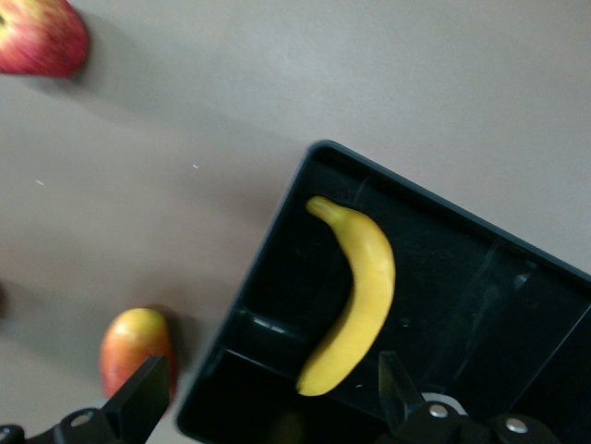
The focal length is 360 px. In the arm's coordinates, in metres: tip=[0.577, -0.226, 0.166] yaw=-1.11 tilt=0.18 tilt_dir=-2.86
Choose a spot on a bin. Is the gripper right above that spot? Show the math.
Bin: at (461, 277)
Going straight down, the gripper lands at: (292, 242)
Offset right in the picture ≈ 0.158 m
Offset up in the picture ≈ -0.036 m
Picture right, in the arm's axes = (cos(yaw), sin(yaw)) = (cos(-1.11), sin(-1.11)) = (0.445, -0.896)
Picture up, in the arm's axes = (-sin(yaw), cos(yaw)) = (0.896, 0.445)
Move = offset right × picture right + offset up × picture up = 0.158 × (0.445, -0.896) + (-0.036) × (0.896, 0.445) = (0.038, -0.158) m
Goal = tip + move = (0.577, -0.226) + (0.038, -0.158) = (0.615, -0.384) m
Length of the move = √(0.038² + (-0.158)²) = 0.163 m
Lined up (within 0.02 m)? 0.163 ≥ 0.02, so no
